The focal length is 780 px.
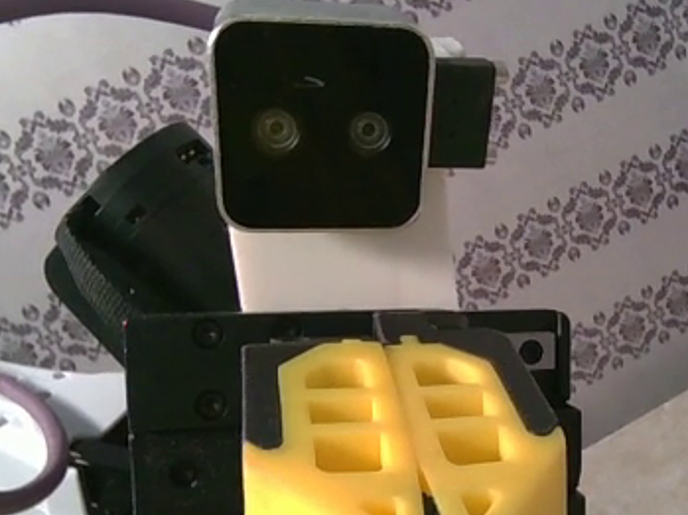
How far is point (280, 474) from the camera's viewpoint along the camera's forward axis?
0.362 ft

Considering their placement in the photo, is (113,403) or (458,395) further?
(113,403)

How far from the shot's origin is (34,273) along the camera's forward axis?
2.345ft

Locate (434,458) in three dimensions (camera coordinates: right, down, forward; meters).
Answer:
(0.014, 0.030, 0.114)

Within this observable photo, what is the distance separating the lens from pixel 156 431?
0.167 metres

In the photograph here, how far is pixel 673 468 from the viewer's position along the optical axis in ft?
2.150

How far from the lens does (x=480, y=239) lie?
763 mm

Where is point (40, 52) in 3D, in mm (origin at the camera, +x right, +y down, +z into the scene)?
(-245, -165, 688)

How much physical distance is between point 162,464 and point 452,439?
0.247ft

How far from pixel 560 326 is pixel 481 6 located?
60.1cm

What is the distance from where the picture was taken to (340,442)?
12.0cm

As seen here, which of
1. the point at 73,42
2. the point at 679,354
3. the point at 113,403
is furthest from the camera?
the point at 679,354

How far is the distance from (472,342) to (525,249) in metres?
0.640

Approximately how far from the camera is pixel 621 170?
772 mm

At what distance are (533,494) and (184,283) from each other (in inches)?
5.96

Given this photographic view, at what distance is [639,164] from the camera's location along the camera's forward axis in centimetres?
77.3

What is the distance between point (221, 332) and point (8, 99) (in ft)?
1.956

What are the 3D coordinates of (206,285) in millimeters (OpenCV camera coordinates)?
(-40, 9, 237)

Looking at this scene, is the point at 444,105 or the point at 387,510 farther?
the point at 444,105

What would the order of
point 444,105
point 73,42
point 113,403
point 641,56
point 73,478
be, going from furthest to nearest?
point 641,56 → point 73,42 → point 113,403 → point 73,478 → point 444,105

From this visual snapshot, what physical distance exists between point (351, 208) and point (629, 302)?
27.45 inches

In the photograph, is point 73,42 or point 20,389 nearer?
point 20,389

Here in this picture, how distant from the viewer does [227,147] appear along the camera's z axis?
162 millimetres
